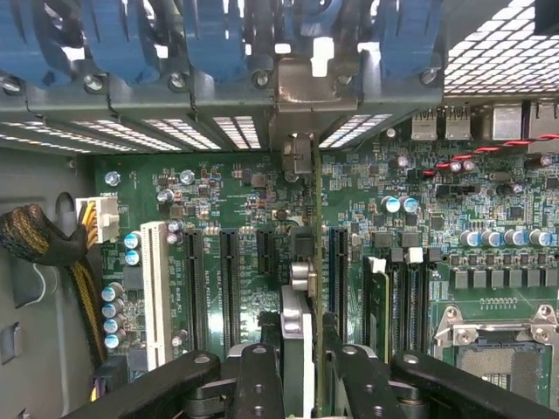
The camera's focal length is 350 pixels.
Seen from the camera, the gpu at (x=302, y=326) lies further off than the blue retention clips at (x=210, y=38) by about 6 centimeters.
Seen from the camera, the CPU socket at (x=498, y=349) lies further off than the point at (x=481, y=39) by about 10 centimeters.
Seen from the camera, the point at (x=441, y=299) lies further off than the point at (x=369, y=375) by about 11 centimeters.
Seen from the camera, the point at (x=347, y=157) lies further off than the point at (x=39, y=41) by about 12 centimeters.
The depth of the green motherboard at (x=218, y=202) is 19 centimeters.
As the crow flies, the point at (x=39, y=41) to the blue retention clips at (x=210, y=38) is 4 centimeters.
In camera coordinates, the point at (x=424, y=267) has a depth of 19 centimeters.
